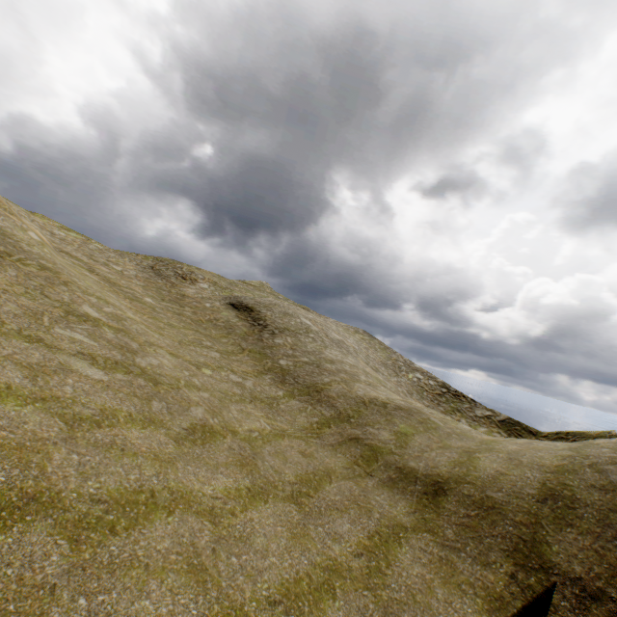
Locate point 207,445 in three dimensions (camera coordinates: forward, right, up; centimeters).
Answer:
(1091, -356, -486)

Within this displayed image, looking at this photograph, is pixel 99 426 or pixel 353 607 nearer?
pixel 353 607

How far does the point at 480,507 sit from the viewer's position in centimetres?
1070

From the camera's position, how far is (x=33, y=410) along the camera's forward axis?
7723 millimetres

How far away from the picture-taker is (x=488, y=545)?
934 cm

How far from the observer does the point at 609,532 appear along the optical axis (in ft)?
30.5

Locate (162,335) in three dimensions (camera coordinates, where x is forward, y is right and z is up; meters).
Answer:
(18.34, -8.68, -1.63)

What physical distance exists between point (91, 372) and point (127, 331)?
479 cm

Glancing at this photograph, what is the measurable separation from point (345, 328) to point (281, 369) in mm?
27191

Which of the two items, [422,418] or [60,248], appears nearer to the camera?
[422,418]

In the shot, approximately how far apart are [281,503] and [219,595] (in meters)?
3.55

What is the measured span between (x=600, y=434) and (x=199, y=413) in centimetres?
3679

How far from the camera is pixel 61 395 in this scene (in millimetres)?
8758

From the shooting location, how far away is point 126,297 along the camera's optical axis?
22266mm

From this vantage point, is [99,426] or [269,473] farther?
[269,473]

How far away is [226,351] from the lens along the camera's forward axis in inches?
860

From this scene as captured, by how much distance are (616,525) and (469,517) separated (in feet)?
13.6

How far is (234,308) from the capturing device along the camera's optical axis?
106ft

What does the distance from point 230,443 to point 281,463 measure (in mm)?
2071

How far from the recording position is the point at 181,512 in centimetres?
763

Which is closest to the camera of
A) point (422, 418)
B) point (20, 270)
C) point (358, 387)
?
point (20, 270)

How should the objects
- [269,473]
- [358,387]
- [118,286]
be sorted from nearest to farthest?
1. [269,473]
2. [358,387]
3. [118,286]

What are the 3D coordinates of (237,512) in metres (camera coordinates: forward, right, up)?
(8.55, -1.96, -5.65)
